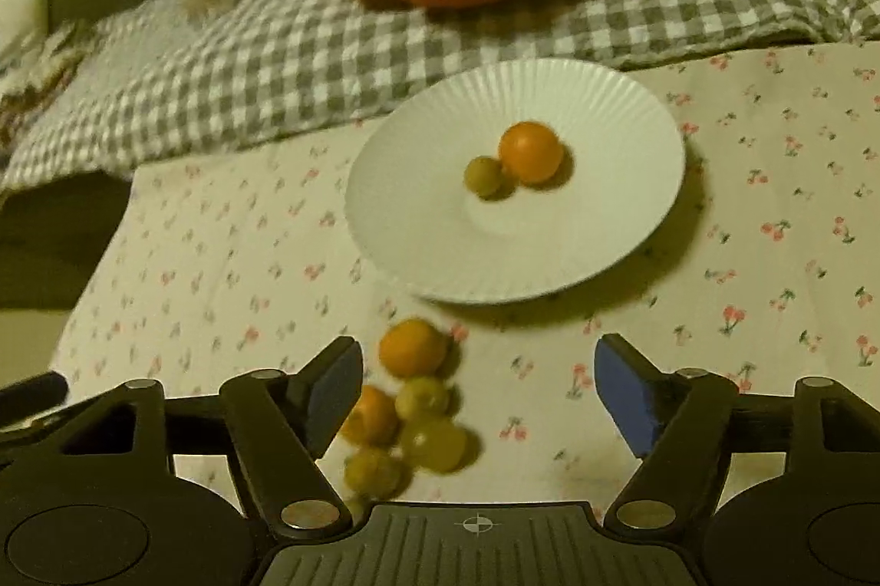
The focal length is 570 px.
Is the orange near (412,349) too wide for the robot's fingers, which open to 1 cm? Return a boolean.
True

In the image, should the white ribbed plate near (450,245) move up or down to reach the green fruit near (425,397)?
Down

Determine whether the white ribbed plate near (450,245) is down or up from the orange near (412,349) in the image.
Up

